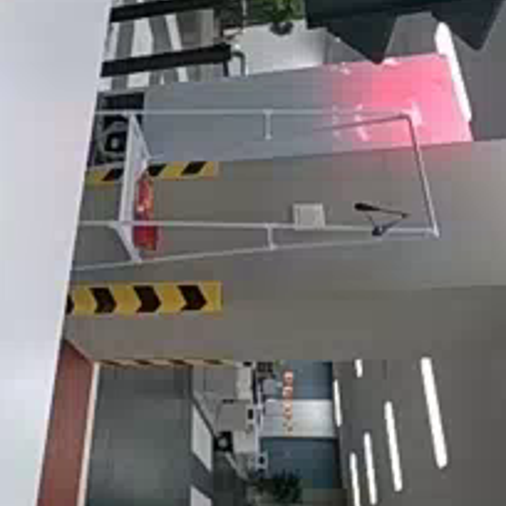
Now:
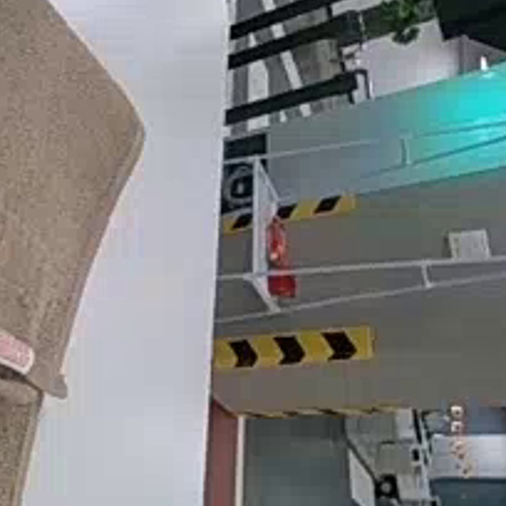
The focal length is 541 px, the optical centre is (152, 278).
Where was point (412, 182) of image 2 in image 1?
[269, 155]
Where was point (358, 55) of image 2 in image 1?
[237, 38]
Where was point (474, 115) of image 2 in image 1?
[328, 103]
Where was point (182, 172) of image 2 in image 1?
[61, 73]
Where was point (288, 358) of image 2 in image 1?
[145, 306]
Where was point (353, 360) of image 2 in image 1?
[203, 312]
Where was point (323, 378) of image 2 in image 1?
[175, 327]
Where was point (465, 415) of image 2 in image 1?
[294, 380]
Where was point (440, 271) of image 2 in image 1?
[282, 235]
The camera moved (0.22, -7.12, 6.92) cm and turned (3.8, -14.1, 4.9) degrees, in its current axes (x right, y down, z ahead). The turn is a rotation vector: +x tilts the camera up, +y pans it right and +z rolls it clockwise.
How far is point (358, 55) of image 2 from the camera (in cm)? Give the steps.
Same point in image 1: (237, 38)
Lens distortion: small
Without the rotation = (237, 38) rotated by (-3.8, 14.1, -4.9) degrees = (356, 53)
Disparity in x = 356 − 358 = -2 px, too small to triangulate
Estimated depth ≈ 833.9 cm
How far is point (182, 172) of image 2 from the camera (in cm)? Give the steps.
Same point in image 1: (61, 73)
Lens distortion: small
Without the rotation = (61, 73) rotated by (-3.8, 14.1, -4.9) degrees = (180, 118)
Disparity in y = 118 − 172 = -54 px
Pixels from centre = 118 − 278 = -160 px
Depth = (focal length × move down − pixels from centre × move ahead) / disparity = (541 × (-7.12) − (-160) × 6.92) / (-54) = (-3851.92 − (-1107.2)) / (-54) = -2744.72 / (-54) = 50.8 cm
